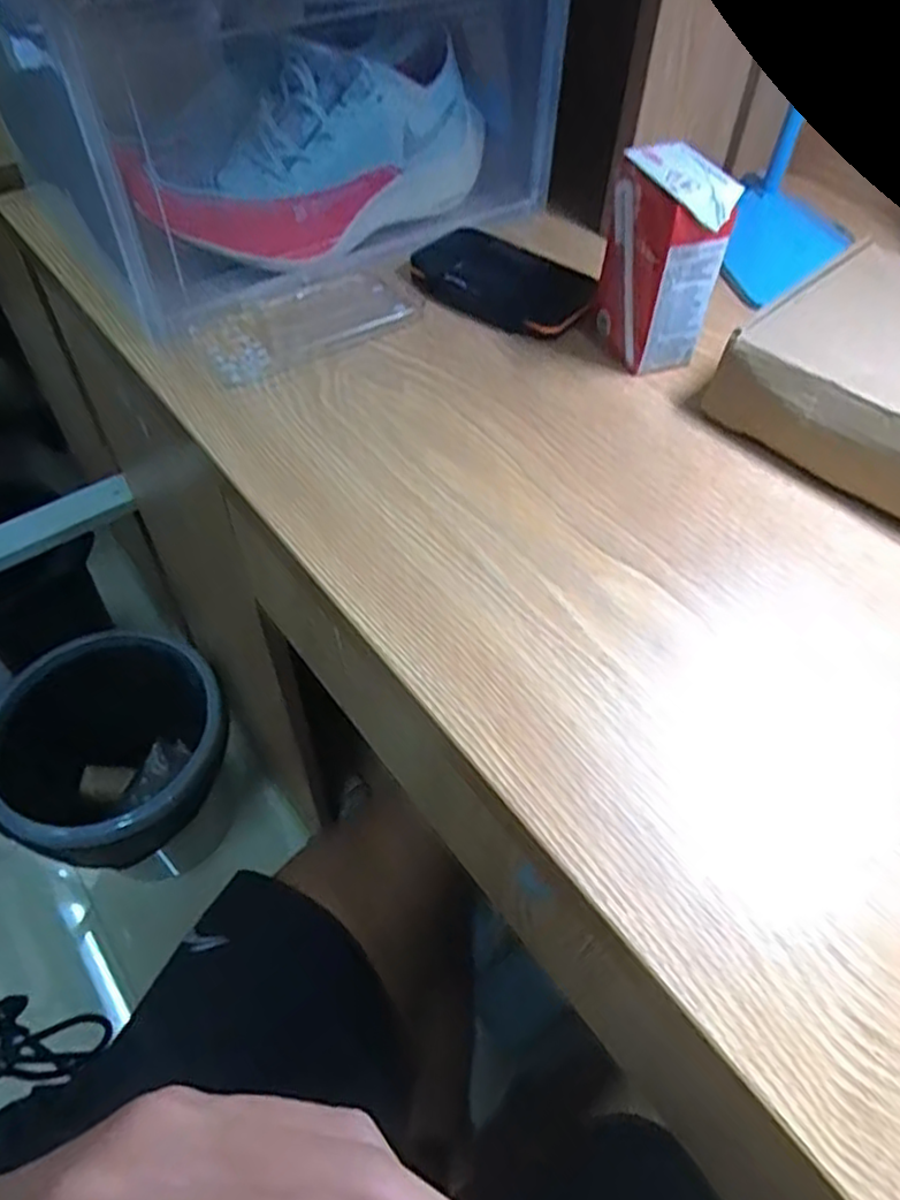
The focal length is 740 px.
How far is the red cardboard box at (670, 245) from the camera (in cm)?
43.5
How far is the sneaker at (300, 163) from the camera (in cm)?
50.4
